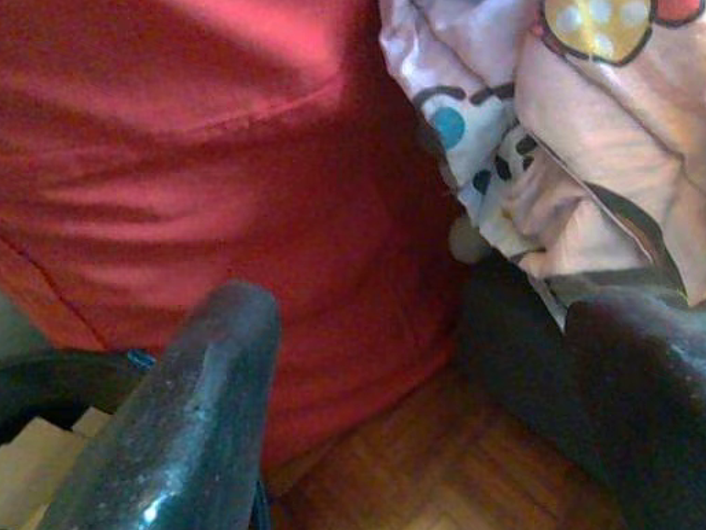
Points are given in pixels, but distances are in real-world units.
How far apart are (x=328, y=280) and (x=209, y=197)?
15.3 cm

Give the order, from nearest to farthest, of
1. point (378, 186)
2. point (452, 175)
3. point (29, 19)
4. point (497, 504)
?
point (29, 19) < point (452, 175) < point (378, 186) < point (497, 504)

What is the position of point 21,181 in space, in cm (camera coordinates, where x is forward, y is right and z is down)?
(28.5, -16.6, -4.2)

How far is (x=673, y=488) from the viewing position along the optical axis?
66 mm

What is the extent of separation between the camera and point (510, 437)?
64.4 cm

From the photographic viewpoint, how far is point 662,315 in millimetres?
79

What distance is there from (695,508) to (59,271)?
35.8 centimetres

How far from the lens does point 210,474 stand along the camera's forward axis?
0.062 metres

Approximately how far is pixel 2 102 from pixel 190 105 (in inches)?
3.31

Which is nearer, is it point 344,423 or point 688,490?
point 688,490

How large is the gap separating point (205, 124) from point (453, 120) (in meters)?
0.146

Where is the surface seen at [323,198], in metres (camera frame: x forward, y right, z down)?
(0.422, -0.023, -0.050)

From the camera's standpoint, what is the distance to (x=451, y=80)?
344mm

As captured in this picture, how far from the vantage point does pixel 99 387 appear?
471 mm

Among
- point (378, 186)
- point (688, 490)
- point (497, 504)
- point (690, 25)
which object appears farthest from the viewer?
point (497, 504)

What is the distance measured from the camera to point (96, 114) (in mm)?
272

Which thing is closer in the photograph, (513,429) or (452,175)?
(452,175)

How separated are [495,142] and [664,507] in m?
0.297

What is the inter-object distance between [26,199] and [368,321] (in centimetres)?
32.6

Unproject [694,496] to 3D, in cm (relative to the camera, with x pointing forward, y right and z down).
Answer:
(6.2, 4.1, 2.8)

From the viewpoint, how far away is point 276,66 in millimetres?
315

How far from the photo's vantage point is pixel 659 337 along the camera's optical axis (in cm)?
7.4

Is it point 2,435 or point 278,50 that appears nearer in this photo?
point 278,50
